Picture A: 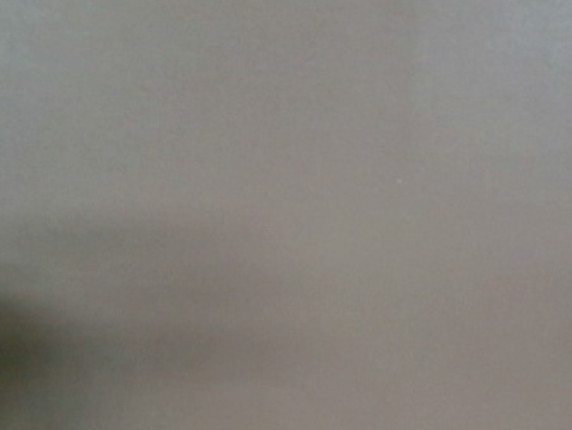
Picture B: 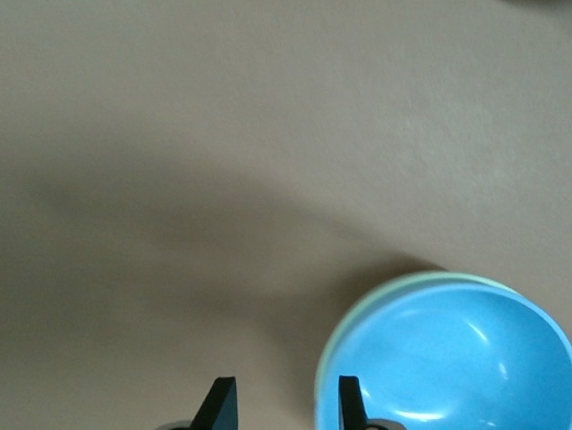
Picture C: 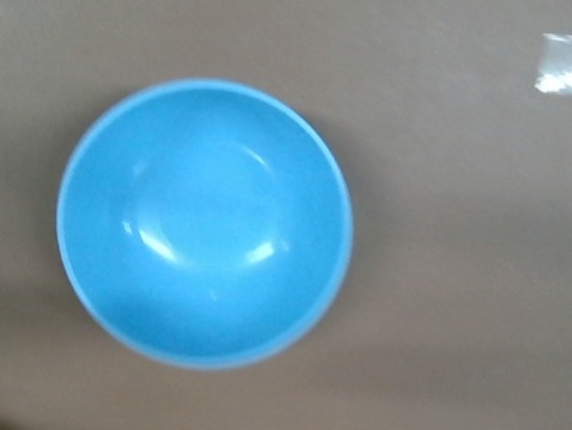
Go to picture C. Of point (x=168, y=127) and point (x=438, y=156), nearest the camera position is point (x=168, y=127).
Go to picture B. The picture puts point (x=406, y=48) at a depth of 10 inches.
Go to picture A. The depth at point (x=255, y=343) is 22 inches.
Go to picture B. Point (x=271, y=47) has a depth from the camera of 10 inches.
